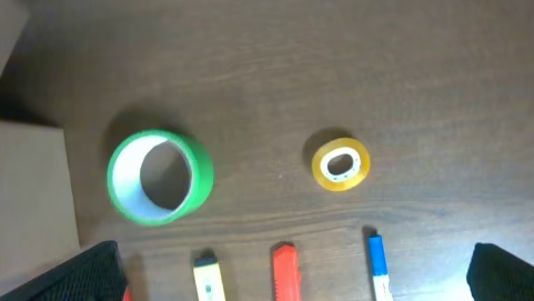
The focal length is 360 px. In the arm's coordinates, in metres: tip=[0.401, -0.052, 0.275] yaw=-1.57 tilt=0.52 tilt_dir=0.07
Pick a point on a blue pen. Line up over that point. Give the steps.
Blue pen: at (380, 271)
Spot straight below the gripper: (310, 185)
Error right in the picture: about 0.069 m
Error up in the picture: about -0.083 m
Picture right, in the arm's axes = (cos(yaw), sin(yaw)) = (cos(-1.57), sin(-1.57)) = (0.001, -1.000)
Picture up, in the arm's axes = (-sin(yaw), cos(yaw)) = (1.000, 0.001)
Move = error right * picture right + error up * picture up = 0.069 * (0.001, -1.000) + (-0.083) * (1.000, 0.001) = (-0.083, -0.069) m
New position = tip + move = (0.401, -0.052) + (-0.083, -0.069) = (0.318, -0.121) m
Length of the move = sqrt((-0.083)^2 + (-0.069)^2) = 0.108 m
Lined up before moving (within 0.02 m)? 0.108 >= 0.02, so no
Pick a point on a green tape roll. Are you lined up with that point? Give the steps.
Green tape roll: at (132, 202)
Spot straight below the gripper: (310, 185)
Error right in the picture: about -0.174 m
Error up in the picture: about -0.017 m
Picture right, in the arm's axes = (cos(yaw), sin(yaw)) = (cos(-1.57), sin(-1.57)) = (0.001, -1.000)
Picture up, in the arm's axes = (-sin(yaw), cos(yaw)) = (1.000, 0.001)
Move = error right * picture right + error up * picture up = -0.174 * (0.001, -1.000) + (-0.017) * (1.000, 0.001) = (-0.017, 0.174) m
New position = tip + move = (0.401, -0.052) + (-0.017, 0.174) = (0.384, 0.122) m
Length of the move = sqrt((-0.017)^2 + 0.174^2) = 0.175 m
Lined up (within 0.02 m)? 0.175 >= 0.02, so no
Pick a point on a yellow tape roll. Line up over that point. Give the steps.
Yellow tape roll: at (338, 182)
Spot straight below the gripper: (310, 185)
Error right in the picture: about 0.028 m
Error up in the picture: about 0.004 m
Picture right, in the arm's axes = (cos(yaw), sin(yaw)) = (cos(-1.57), sin(-1.57)) = (0.001, -1.000)
Picture up, in the arm's axes = (-sin(yaw), cos(yaw)) = (1.000, 0.001)
Move = error right * picture right + error up * picture up = 0.028 * (0.001, -1.000) + 0.004 * (1.000, 0.001) = (0.004, -0.028) m
New position = tip + move = (0.401, -0.052) + (0.004, -0.028) = (0.405, -0.080) m
Length of the move = sqrt(0.004^2 + (-0.028)^2) = 0.028 m
Lined up before moving (within 0.02 m)? 0.028 >= 0.02, so no
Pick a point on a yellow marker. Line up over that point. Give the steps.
Yellow marker: at (207, 271)
Spot straight below the gripper: (310, 185)
Error right in the picture: about -0.104 m
Error up in the picture: about -0.087 m
Picture right, in the arm's axes = (cos(yaw), sin(yaw)) = (cos(-1.57), sin(-1.57)) = (0.001, -1.000)
Picture up, in the arm's axes = (-sin(yaw), cos(yaw)) = (1.000, 0.001)
Move = error right * picture right + error up * picture up = -0.104 * (0.001, -1.000) + (-0.087) * (1.000, 0.001) = (-0.087, 0.104) m
New position = tip + move = (0.401, -0.052) + (-0.087, 0.104) = (0.314, 0.052) m
Length of the move = sqrt((-0.087)^2 + 0.104^2) = 0.136 m
Lined up before moving (within 0.02 m)? 0.136 >= 0.02, so no
